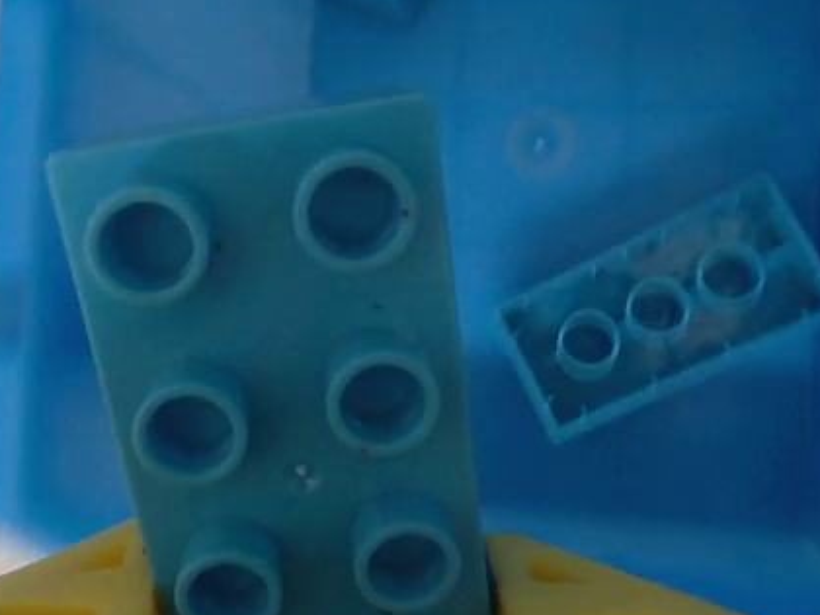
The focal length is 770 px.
Prompt: Give the distance from the end effector fingertips to the blue brick at pixel <262, 262>. (Unit: millimetres) Answer in JSON.
Response: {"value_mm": 46}

